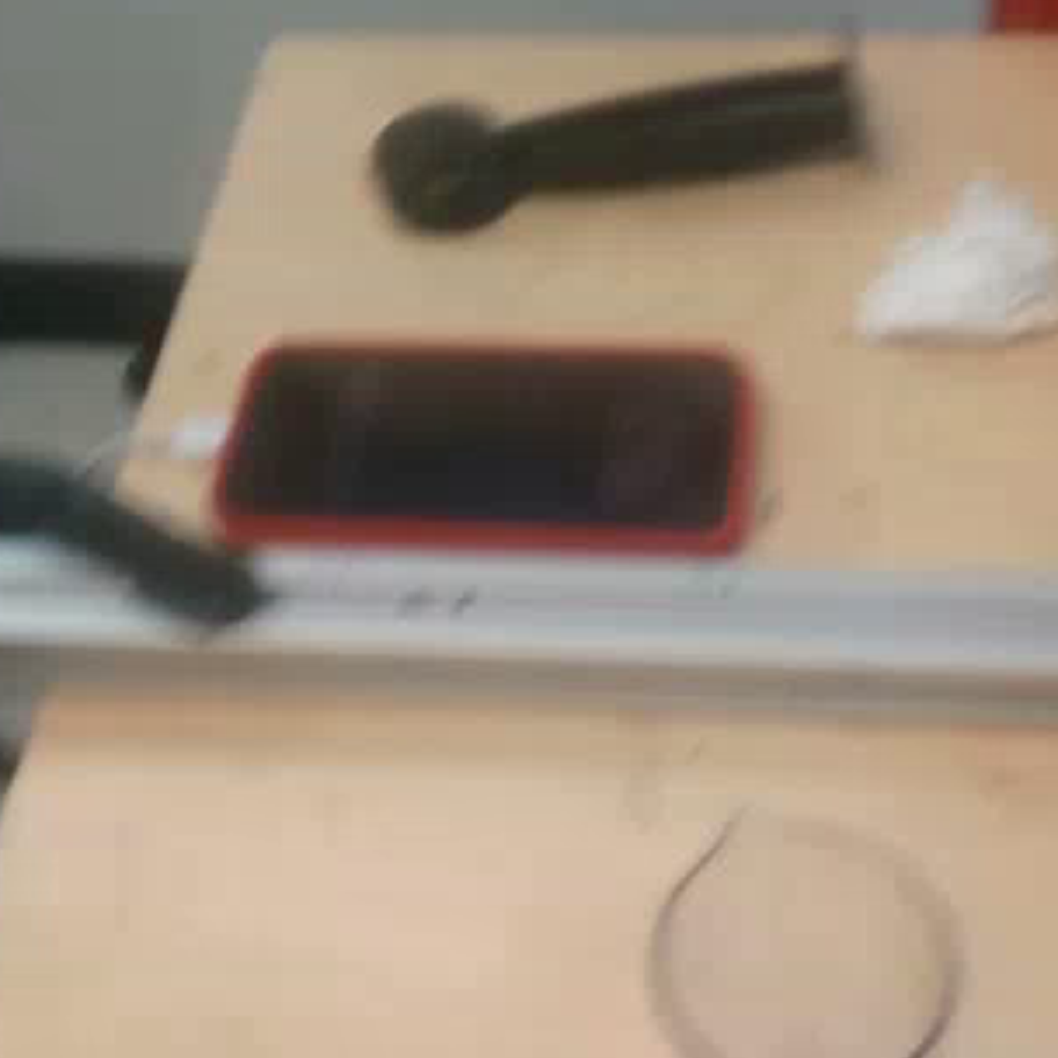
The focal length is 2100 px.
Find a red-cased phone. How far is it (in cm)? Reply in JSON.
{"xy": [488, 443], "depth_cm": 58.9}
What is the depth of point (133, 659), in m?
0.541
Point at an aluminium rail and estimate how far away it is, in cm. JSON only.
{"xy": [436, 614], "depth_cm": 53.3}
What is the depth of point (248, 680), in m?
0.542
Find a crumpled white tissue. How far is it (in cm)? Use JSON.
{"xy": [965, 269], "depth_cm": 61.3}
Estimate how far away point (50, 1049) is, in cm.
49.0
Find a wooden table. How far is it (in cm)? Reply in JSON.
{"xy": [401, 1011], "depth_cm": 48.7}
